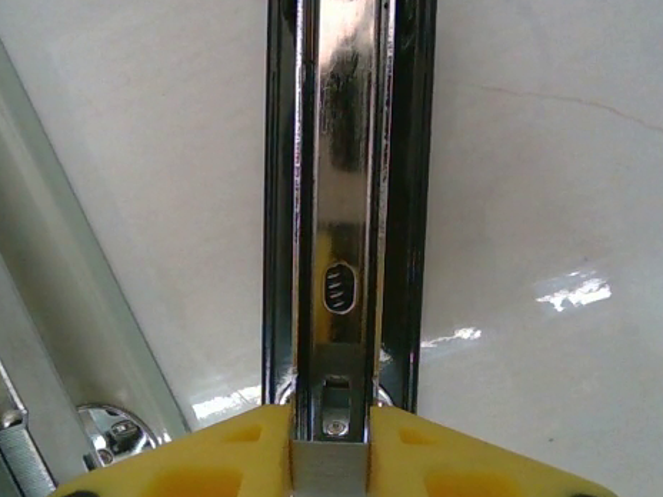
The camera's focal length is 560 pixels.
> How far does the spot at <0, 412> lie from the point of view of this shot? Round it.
~0.11 m
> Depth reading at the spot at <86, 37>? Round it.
~0.12 m
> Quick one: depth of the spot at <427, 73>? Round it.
~0.10 m
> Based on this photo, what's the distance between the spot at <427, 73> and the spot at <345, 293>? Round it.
~0.04 m
